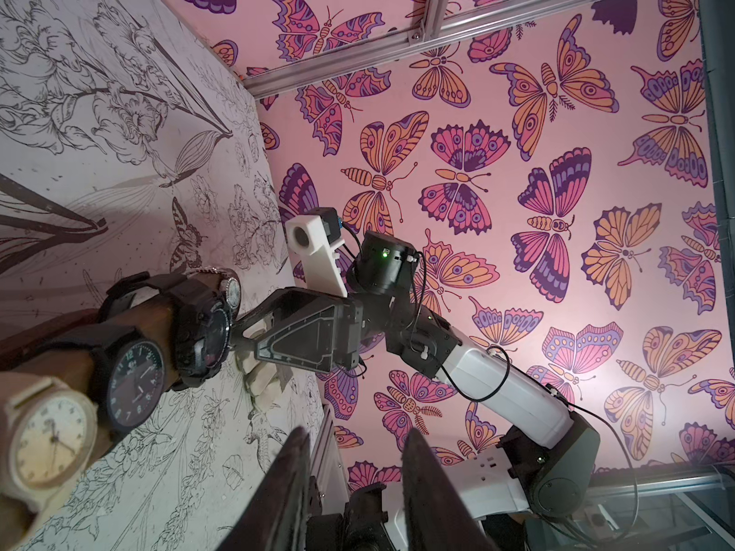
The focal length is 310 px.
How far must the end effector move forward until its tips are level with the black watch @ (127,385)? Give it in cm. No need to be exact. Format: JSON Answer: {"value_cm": 4}
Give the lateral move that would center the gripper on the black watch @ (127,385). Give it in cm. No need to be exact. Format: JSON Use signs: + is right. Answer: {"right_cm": -11}
